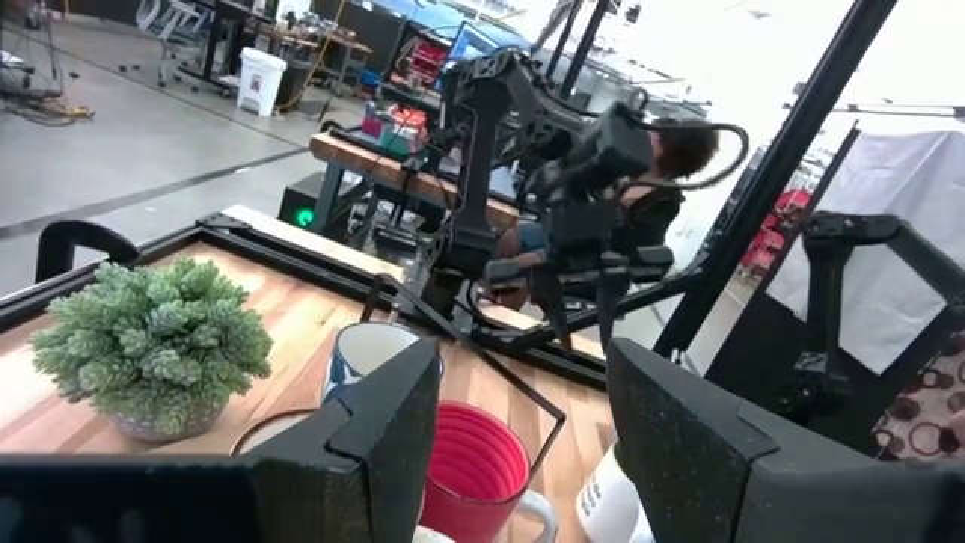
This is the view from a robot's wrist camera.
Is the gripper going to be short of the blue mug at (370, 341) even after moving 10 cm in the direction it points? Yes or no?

Yes.

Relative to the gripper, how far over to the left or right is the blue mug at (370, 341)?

10.2 cm left.

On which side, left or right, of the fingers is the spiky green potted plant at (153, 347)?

Left.

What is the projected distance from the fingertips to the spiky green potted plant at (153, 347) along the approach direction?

About 20.7 cm.

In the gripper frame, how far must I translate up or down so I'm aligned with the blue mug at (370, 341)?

12.4 cm down.

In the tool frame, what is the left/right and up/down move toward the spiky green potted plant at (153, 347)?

24.6 cm left, then 11.0 cm down.

